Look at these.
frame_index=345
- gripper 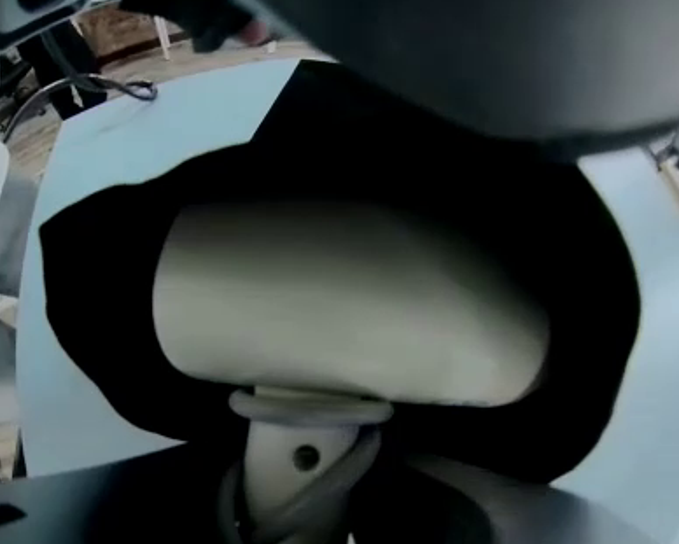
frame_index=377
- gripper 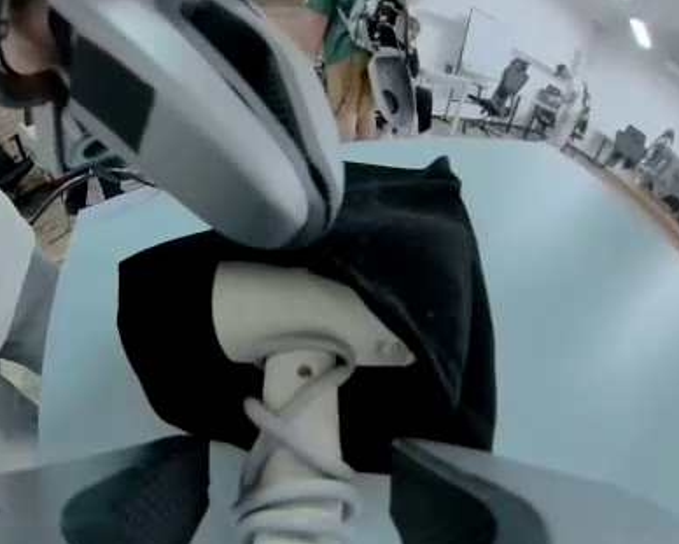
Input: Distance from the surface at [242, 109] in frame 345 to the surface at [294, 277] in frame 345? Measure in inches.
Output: 9 inches
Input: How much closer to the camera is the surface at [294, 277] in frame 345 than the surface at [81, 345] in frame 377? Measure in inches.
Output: 3 inches
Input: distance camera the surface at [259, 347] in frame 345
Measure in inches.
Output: 3 inches
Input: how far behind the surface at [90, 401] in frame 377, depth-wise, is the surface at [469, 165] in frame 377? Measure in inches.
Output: 13 inches
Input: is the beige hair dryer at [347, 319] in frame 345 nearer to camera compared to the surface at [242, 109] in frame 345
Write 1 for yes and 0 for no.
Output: 1
